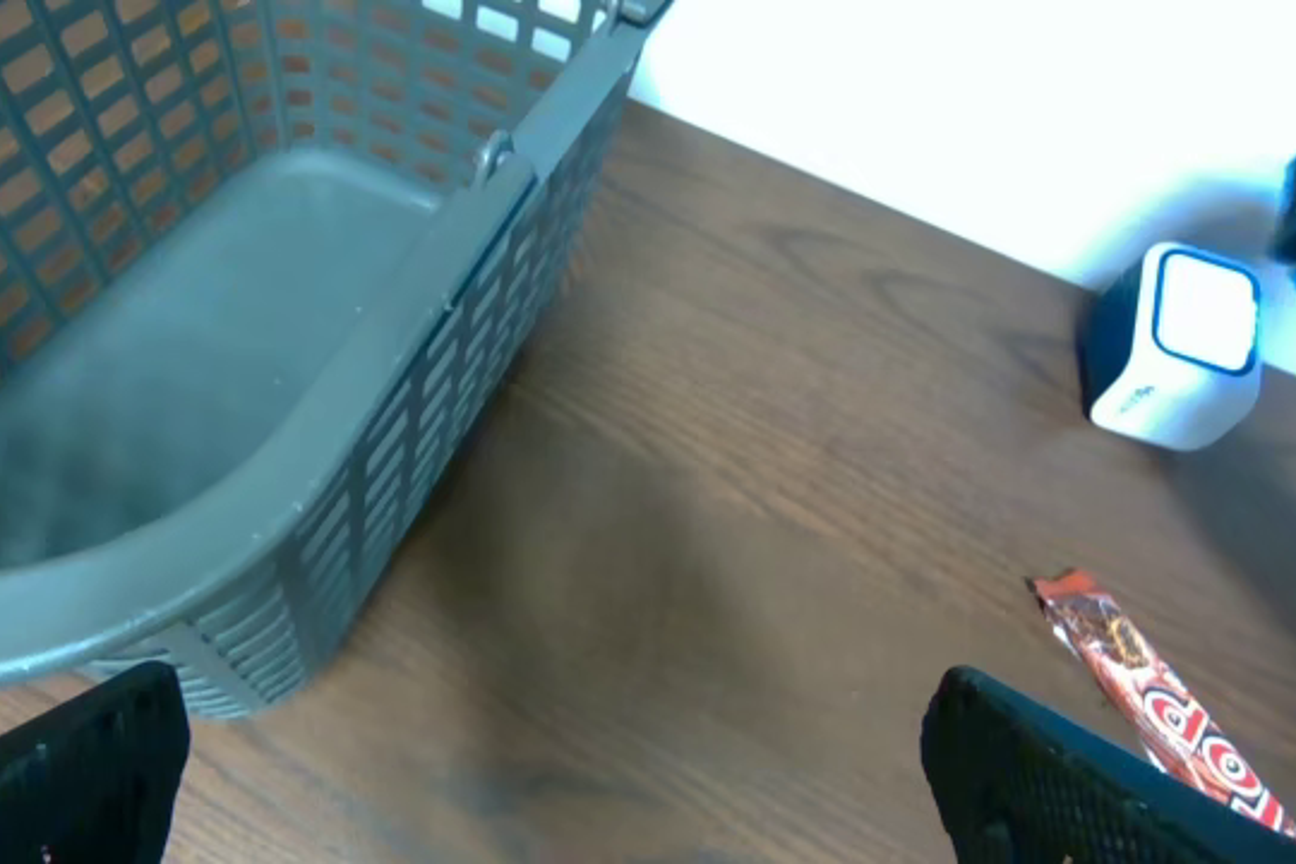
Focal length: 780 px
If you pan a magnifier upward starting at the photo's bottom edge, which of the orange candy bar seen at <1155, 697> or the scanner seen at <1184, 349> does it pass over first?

the orange candy bar

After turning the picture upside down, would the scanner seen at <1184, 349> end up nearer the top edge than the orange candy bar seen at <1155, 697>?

no

